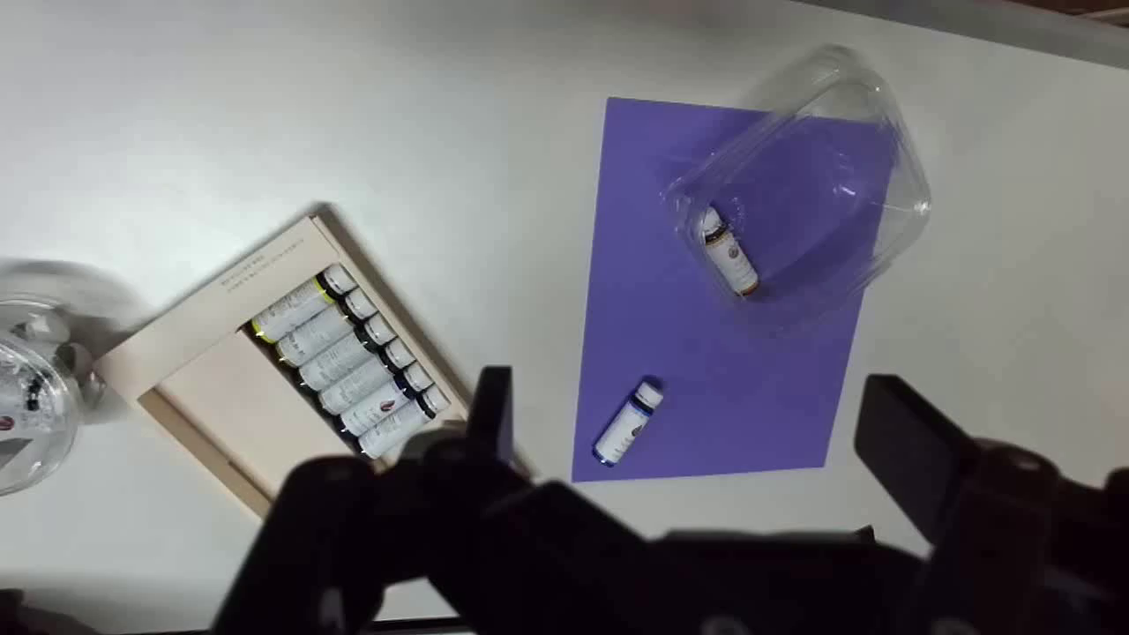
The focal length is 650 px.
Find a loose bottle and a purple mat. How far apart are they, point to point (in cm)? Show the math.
Loose bottle: at (627, 423), depth ≈ 55.2 cm
Purple mat: at (697, 387), depth ≈ 58.5 cm
Offset across the image ≈ 7.1 cm
Depth offset = 58.5 − 55.2 = 3.3 cm
Distance = √(offset across the image² + depth offset²) = √(7.1² + 3.3²) = 7.8 cm
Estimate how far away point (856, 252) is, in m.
0.575
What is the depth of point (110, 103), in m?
0.412
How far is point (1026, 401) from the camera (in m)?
0.689
